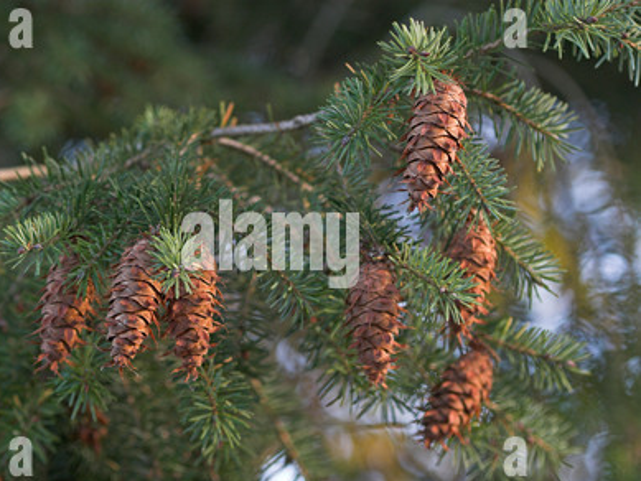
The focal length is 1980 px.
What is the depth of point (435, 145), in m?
0.981
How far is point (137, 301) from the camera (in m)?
0.972
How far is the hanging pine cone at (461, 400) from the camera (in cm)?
105.1
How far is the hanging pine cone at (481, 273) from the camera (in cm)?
103.0
